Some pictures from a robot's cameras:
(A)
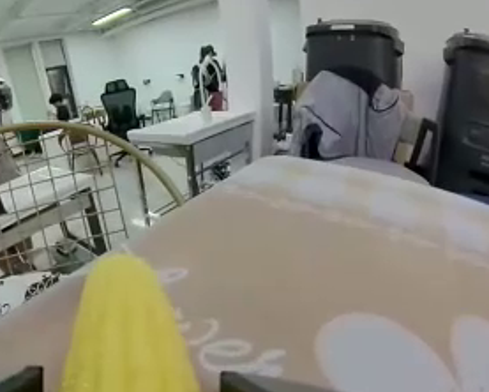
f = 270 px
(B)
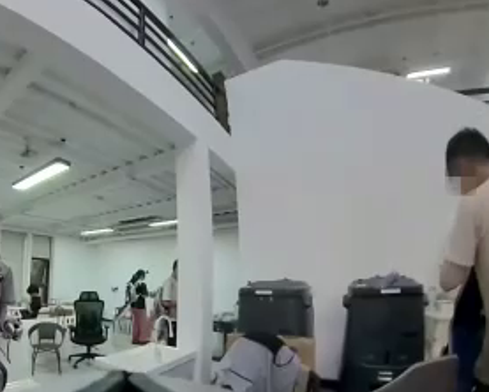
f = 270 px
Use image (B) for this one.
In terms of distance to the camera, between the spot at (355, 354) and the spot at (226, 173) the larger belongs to the spot at (226, 173).
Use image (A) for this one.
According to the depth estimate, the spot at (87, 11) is 4.2m from the camera.
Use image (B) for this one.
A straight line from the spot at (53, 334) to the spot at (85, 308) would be 0.7m long.
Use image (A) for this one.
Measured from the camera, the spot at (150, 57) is 5.2m away.
